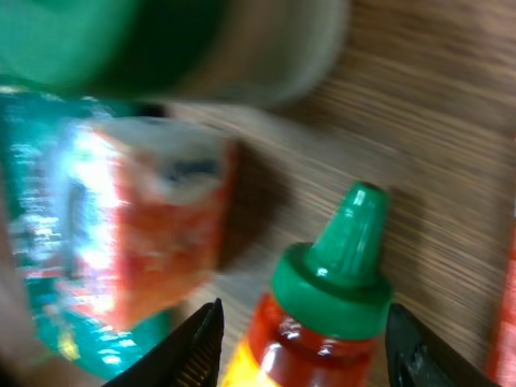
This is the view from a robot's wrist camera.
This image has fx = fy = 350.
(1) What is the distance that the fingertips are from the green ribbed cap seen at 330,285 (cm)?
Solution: 1.5
